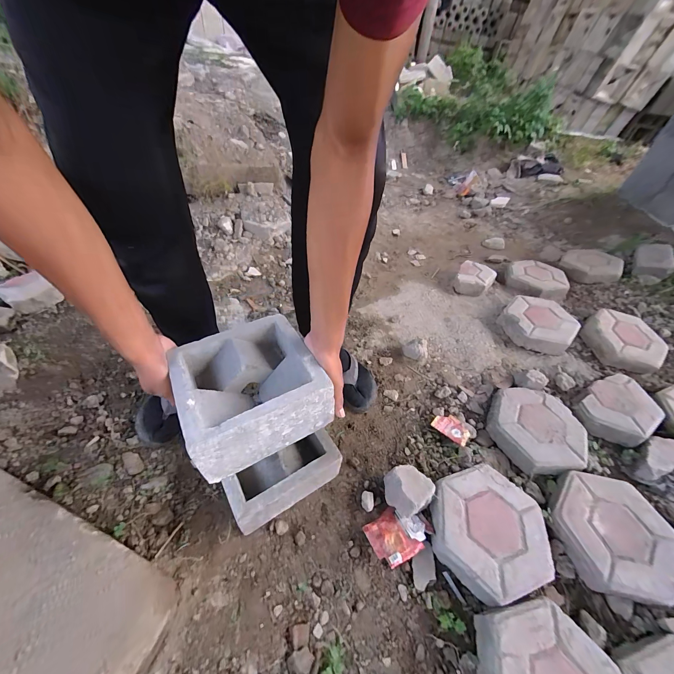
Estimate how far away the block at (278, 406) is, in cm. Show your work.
Opposite edges: (186, 452), (330, 379)
Real size ≈ 25.6 cm
Size in the image = √((330 − 186)² + (452 − 379)²) = 161 px
Focal length ≈ 290 px
Depth = focal length × real size ÷ size in the image = 290 × 25.6 ÷ 161 = 46.1 cm
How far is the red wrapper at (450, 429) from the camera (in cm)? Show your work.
Opposite edges: (435, 416), (469, 440)
Real size ≈ 10.0 cm
Size in the image = √((469 − 435)² + (440 − 416)²) = 42 px
Depth = focal length × real size ÷ size in the image = 290 × 10.0 ÷ 42 = 69.0 cm
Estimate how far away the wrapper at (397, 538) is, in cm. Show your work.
Opposite edges: (373, 521), (410, 559)
Real size ≈ 10.0 cm
Size in the image = √((410 − 373)² + (559 − 521)²) = 53 px
Depth = focal length × real size ÷ size in the image = 290 × 10.0 ÷ 53 = 54.7 cm
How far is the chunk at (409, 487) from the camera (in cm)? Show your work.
Opposite edges: (409, 464), (409, 517)
Real size ≈ 10.6 cm
Size in the image = 517 − 464 = 53 px
Depth = focal length × real size ÷ size in the image = 290 × 10.6 ÷ 53 = 58.0 cm
